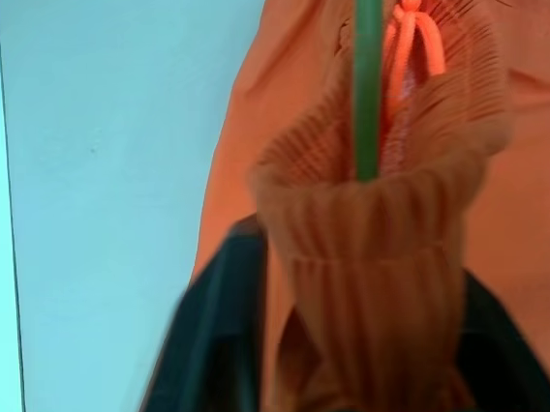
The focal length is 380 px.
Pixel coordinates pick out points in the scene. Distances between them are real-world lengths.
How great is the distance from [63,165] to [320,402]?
305 mm

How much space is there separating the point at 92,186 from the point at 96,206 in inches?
0.73

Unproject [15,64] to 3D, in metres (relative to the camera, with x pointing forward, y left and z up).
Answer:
(0.368, 0.246, 0.135)

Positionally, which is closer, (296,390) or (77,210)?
(296,390)

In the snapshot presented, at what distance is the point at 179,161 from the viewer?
27.3 cm

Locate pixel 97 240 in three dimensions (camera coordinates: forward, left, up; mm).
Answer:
(271, 124, -24)

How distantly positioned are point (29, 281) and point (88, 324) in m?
0.062

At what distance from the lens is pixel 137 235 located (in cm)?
26.3

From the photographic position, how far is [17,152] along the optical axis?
32.3 cm

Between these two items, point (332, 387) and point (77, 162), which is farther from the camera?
point (77, 162)

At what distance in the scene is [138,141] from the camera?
0.293m

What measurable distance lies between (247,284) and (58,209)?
275 mm

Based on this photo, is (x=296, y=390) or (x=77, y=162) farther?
(x=77, y=162)

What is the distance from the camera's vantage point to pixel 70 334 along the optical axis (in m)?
0.251

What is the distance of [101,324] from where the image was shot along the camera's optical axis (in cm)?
24.8

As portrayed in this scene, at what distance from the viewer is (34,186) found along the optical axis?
305 mm

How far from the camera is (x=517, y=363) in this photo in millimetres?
61

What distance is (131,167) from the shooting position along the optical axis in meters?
0.286

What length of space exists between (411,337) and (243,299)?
0.090 ft

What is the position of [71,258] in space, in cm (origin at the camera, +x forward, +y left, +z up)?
(27.2, 14.3, -3.7)

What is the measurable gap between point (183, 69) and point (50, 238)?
6.42 inches
